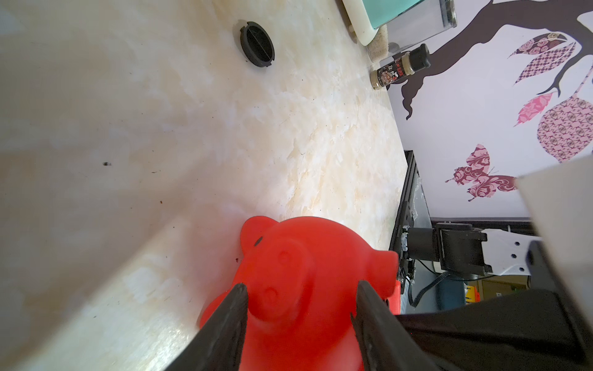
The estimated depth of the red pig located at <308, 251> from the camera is 108 mm.
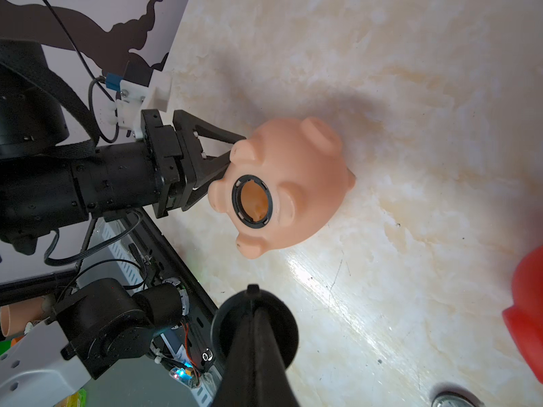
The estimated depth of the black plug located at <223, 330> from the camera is 91 mm.
